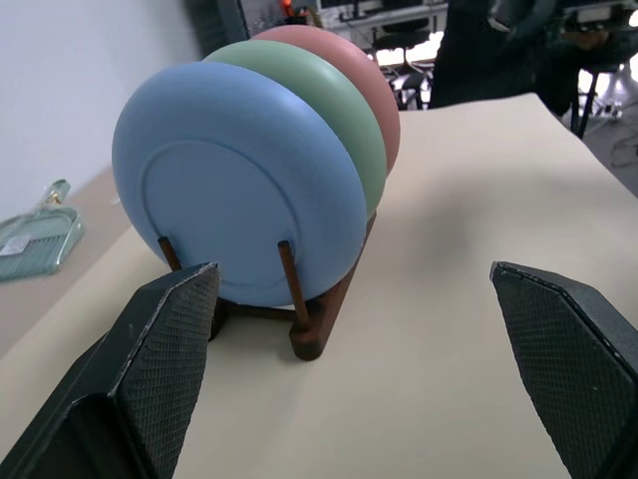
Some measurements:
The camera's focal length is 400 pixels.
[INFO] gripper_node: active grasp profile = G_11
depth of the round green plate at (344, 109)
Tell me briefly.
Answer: Close to 10.6 in.
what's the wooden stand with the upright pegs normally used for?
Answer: holding dishes upright
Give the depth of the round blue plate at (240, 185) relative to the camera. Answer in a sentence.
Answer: It's roughly 9.1 in from the lens.
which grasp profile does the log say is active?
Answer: G_11
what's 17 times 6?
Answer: 102
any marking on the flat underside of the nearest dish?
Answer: It has a raised circular ring around the centre.
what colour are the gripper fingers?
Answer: black
